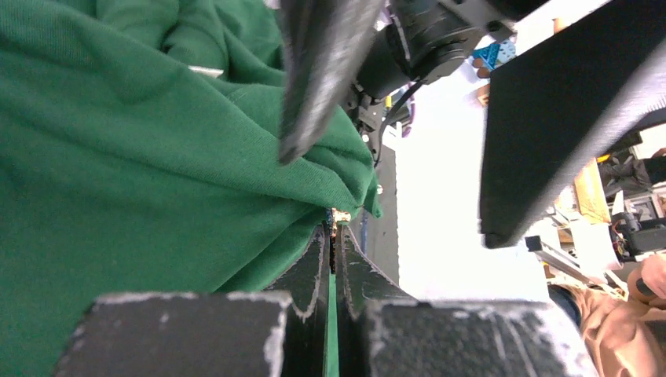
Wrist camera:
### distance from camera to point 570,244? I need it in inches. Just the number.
32.0

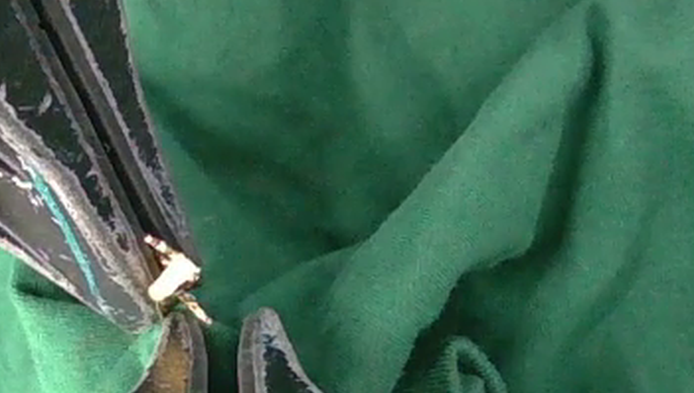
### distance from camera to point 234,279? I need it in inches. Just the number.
7.9

